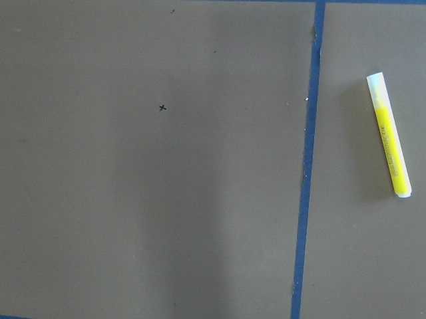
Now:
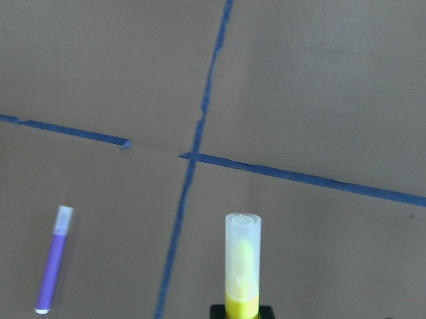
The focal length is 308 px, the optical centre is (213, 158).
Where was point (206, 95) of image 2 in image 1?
out of view
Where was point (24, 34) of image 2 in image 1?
out of view
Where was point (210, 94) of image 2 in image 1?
out of view
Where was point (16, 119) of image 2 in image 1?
out of view
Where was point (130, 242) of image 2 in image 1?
out of view
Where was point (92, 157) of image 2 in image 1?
out of view
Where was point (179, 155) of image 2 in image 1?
out of view
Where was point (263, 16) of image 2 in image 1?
out of view
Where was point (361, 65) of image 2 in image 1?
out of view
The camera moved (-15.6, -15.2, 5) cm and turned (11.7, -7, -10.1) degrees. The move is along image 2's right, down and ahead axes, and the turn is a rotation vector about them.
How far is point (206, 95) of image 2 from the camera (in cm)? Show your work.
In image 1: out of view, so can't triangulate
Depth ≈ 37.9 cm
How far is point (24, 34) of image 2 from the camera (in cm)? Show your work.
In image 1: out of view, so can't triangulate
Depth ≈ 45.5 cm
